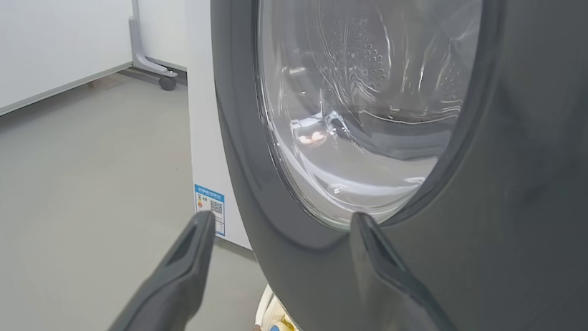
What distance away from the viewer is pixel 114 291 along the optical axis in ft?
1.95

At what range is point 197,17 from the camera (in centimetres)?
47.5

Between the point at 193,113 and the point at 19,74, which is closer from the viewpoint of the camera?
the point at 193,113

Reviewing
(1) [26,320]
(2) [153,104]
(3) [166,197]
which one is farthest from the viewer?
(2) [153,104]

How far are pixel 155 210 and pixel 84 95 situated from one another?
0.70 metres

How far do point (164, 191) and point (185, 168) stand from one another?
10.7 cm

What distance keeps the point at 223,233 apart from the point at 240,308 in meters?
0.15

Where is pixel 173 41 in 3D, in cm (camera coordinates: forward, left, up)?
(128.1, 44.1, 45.2)

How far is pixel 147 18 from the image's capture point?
4.164 feet

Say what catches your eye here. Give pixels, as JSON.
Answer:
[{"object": "door", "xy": [575, 136]}]

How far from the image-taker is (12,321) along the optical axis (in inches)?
20.68

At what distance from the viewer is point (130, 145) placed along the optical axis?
3.193 ft

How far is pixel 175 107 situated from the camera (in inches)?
47.40

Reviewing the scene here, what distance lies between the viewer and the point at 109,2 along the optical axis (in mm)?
1134

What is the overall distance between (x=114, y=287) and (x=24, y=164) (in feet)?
1.63

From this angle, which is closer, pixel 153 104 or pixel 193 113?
pixel 193 113

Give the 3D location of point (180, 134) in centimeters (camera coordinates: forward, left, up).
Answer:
(104.5, 34.1, 9.3)

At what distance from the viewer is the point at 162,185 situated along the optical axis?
840mm
